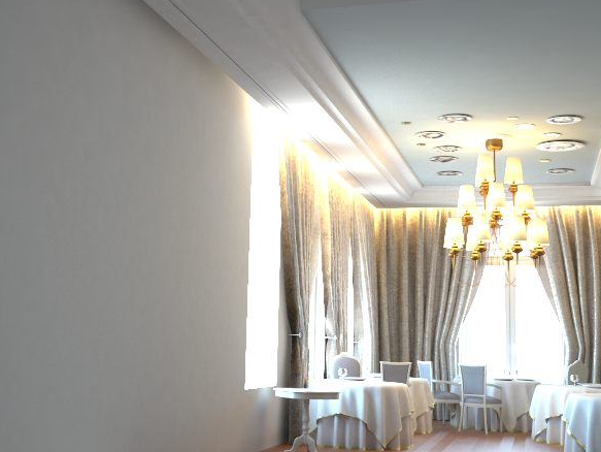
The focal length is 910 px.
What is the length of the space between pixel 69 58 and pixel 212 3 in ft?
4.70

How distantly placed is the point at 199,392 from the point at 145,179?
8.13 ft

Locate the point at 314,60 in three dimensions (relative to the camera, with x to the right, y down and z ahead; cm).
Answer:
(15, -173, 960)

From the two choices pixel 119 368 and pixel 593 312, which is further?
pixel 593 312

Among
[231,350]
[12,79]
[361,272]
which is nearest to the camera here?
[12,79]

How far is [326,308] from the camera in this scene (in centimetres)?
1477

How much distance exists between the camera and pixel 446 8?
829cm

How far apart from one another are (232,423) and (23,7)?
5748 millimetres

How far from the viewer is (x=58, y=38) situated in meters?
6.44

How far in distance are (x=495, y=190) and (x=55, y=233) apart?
25.1 feet

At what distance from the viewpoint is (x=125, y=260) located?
24.7ft

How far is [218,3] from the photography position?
7.47 metres

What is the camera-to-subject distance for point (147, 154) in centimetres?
801

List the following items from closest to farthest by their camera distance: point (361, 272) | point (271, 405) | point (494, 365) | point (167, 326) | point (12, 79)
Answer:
point (12, 79) < point (167, 326) < point (271, 405) < point (361, 272) < point (494, 365)

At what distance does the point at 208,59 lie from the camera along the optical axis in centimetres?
958

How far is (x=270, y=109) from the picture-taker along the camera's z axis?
35.7 ft

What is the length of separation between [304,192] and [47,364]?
282 inches

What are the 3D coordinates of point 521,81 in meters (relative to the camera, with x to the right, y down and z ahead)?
(2.46, -1.63, 10.50)

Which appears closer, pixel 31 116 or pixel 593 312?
pixel 31 116

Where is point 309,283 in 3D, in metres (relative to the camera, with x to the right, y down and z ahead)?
(0.12, 0.81, 13.04)

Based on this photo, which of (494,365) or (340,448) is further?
(494,365)

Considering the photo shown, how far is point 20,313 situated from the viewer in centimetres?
594

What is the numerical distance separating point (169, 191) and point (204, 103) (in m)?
1.36
